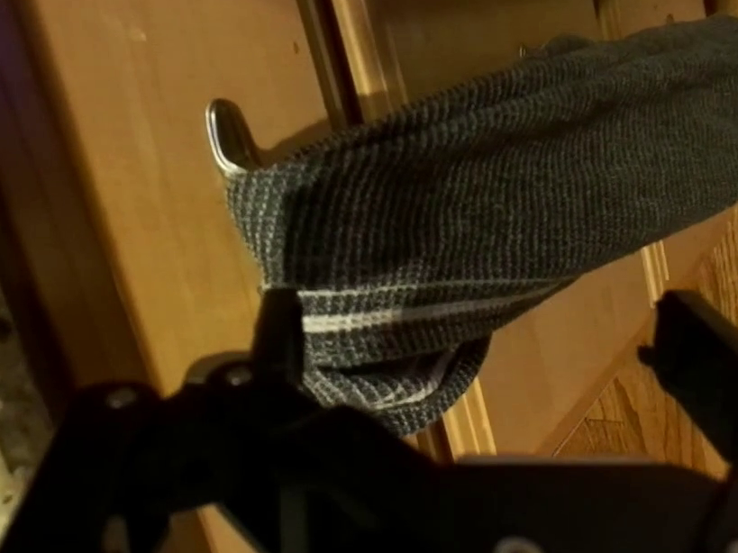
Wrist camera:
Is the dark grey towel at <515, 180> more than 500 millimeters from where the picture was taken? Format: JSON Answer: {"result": false}
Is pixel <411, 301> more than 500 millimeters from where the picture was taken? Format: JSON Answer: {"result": false}
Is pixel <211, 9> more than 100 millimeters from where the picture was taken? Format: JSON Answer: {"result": true}
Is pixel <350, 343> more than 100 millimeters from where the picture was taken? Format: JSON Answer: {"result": true}
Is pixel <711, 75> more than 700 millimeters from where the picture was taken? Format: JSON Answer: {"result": false}
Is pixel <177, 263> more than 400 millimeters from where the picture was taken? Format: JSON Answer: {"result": false}
